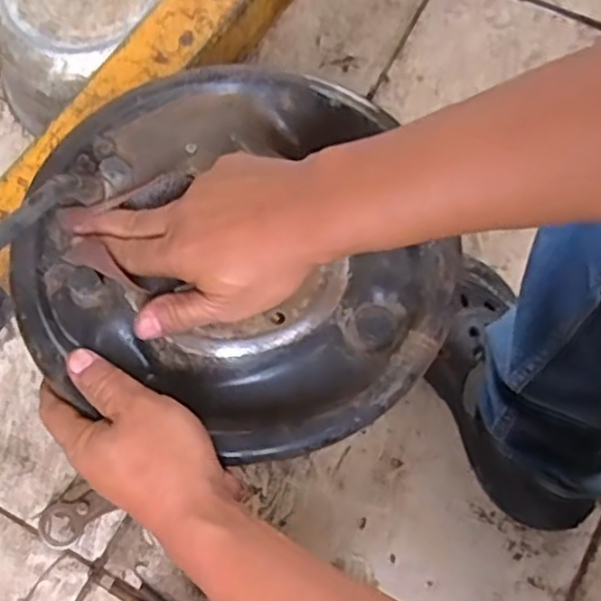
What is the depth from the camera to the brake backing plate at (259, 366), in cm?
42.9
